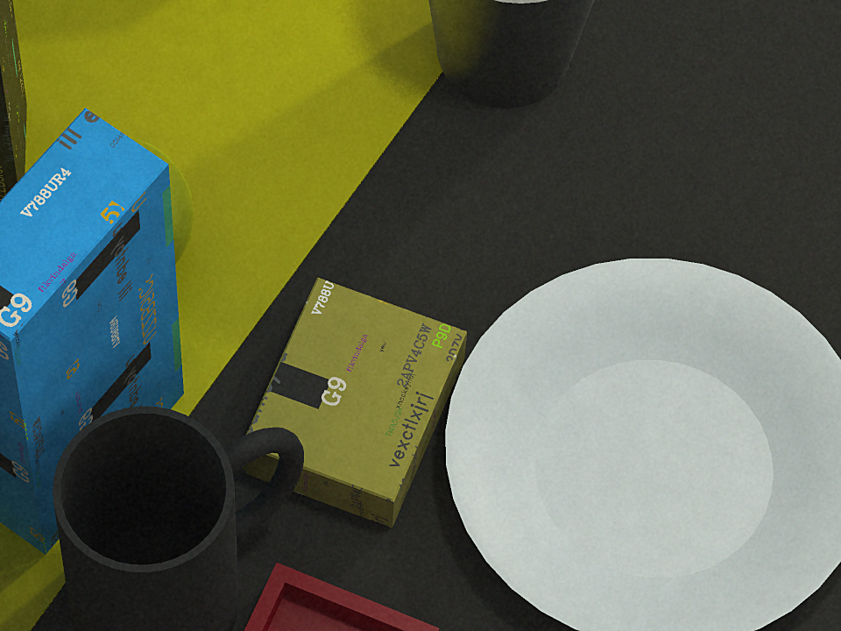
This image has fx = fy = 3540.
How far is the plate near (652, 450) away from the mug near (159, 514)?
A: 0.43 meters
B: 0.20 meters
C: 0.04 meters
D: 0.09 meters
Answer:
B
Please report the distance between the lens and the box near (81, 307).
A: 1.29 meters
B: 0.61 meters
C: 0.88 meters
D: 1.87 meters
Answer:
A
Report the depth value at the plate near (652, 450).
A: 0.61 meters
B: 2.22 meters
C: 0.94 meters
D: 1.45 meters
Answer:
D
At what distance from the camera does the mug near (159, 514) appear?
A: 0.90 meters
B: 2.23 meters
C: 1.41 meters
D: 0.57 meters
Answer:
C
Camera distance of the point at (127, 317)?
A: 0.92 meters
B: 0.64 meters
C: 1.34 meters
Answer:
C
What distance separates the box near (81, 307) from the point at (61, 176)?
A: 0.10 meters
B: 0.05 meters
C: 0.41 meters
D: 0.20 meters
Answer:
B
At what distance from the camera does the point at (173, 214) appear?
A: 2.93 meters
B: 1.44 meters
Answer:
B
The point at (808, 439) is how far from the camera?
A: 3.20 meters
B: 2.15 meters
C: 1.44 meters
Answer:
C
